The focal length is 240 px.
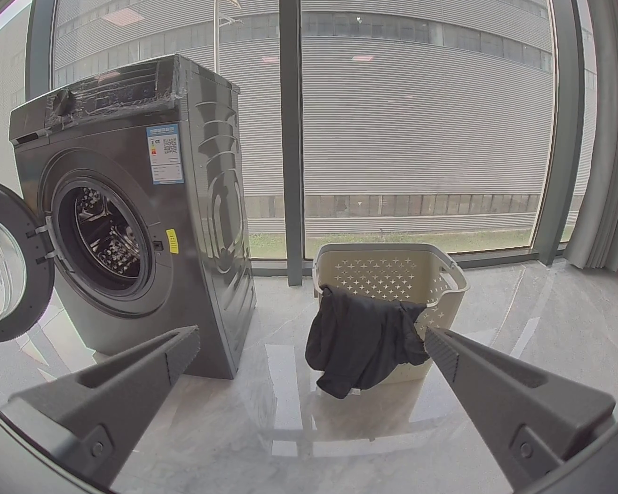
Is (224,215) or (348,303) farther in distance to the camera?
(224,215)

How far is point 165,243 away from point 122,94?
1.035 feet

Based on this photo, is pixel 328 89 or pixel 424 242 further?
pixel 424 242

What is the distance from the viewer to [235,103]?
642 millimetres

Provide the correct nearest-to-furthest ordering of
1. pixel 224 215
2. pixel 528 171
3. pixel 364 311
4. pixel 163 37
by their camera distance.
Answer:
1. pixel 364 311
2. pixel 224 215
3. pixel 163 37
4. pixel 528 171

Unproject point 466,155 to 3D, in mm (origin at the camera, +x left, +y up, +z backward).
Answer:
(-760, 413, -989)

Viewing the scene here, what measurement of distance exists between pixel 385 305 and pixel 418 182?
0.758 metres

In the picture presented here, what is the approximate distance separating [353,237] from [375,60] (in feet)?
2.658

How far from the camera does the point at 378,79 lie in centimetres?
83.5

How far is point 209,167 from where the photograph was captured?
506 mm

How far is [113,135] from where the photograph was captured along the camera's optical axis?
36.5 centimetres

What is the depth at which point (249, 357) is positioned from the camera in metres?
0.791

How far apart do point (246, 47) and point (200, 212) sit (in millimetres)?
808

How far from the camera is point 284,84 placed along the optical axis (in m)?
0.762

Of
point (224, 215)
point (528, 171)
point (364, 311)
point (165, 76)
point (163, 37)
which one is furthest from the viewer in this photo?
point (528, 171)

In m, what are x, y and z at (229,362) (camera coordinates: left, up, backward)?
(0.222, -0.332, -0.656)

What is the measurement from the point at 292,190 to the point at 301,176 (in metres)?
0.087

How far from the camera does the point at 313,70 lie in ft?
2.691

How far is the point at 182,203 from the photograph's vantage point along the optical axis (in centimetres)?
43.3

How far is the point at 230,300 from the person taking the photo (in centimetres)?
68.1

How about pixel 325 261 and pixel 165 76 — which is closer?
pixel 165 76

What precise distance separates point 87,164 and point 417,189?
3.967ft

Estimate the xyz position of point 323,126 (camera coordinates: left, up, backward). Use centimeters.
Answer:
(-6.4, 50.0, -93.9)
